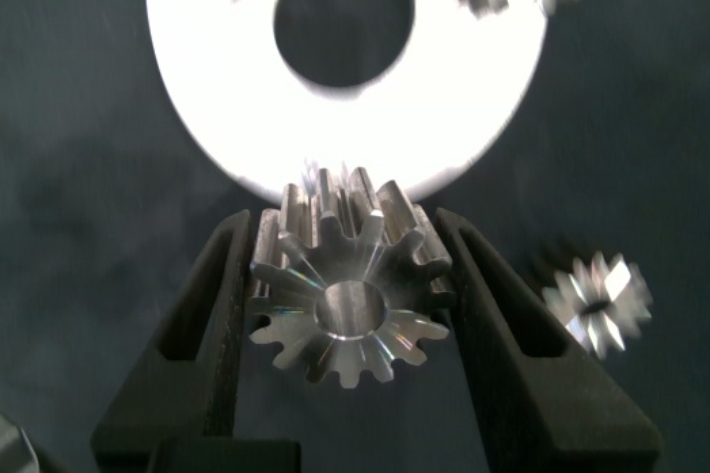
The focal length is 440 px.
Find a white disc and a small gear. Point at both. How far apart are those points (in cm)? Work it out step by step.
White disc: at (240, 129), depth ≈ 17.1 cm
Small gear: at (599, 302), depth ≈ 17.4 cm
Difference in the image plane ≈ 15.7 cm
Depth difference = 17.4 - 17.1 = 0.3 cm
Distance = √(difference in the image plane² + depth difference²) = √(15.7² + 0.3²) = 15.7 cm
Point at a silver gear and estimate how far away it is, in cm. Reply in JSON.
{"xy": [349, 294], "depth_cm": 10.4}
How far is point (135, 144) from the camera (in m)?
0.18
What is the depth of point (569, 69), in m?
0.16
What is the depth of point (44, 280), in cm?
20.4
